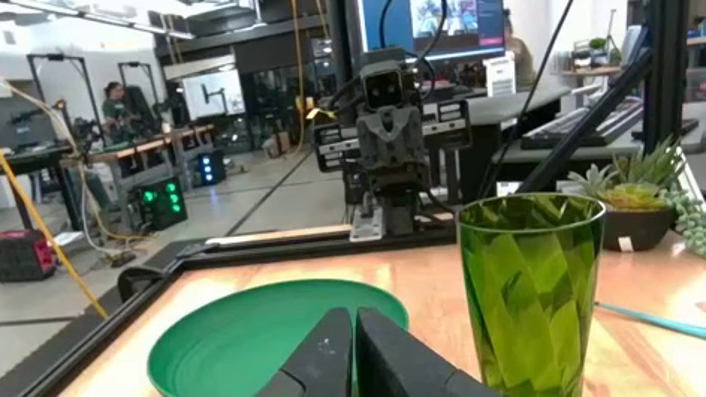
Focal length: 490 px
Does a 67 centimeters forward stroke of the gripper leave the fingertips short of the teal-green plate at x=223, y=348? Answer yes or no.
No.
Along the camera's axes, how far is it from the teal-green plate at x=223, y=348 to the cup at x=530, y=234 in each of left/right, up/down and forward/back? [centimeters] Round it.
Right: 22 centimeters; up: 11 centimeters; back: 24 centimeters.
